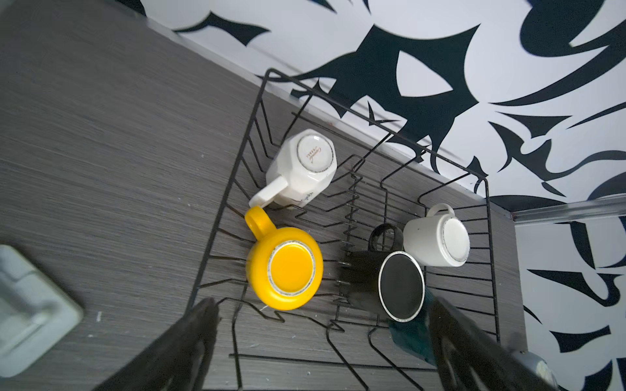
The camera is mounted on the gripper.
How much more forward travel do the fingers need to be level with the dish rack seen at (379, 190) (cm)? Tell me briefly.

About 35.0 cm.

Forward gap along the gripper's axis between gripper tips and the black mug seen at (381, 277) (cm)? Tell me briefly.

13.3 cm along the approach axis.

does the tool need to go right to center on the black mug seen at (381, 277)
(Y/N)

Y

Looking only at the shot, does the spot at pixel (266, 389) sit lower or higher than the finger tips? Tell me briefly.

The spot at pixel (266, 389) is lower in the shot.

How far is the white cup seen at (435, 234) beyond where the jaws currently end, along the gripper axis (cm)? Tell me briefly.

22.8 cm or so.

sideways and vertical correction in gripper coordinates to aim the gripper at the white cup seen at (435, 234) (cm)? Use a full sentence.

Move the gripper 19.4 cm to the right and 14.1 cm down.

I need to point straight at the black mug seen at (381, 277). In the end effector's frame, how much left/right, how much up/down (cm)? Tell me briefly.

It's 7.8 cm to the right and 12.8 cm down.

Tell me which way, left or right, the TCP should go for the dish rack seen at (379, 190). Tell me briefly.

That's right.

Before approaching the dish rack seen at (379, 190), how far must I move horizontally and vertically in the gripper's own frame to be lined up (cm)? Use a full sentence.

Move the gripper 12.9 cm to the right and 12.7 cm down.

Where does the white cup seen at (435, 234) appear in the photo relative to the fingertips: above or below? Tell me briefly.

The white cup seen at (435, 234) appears above the fingertips in the photo.

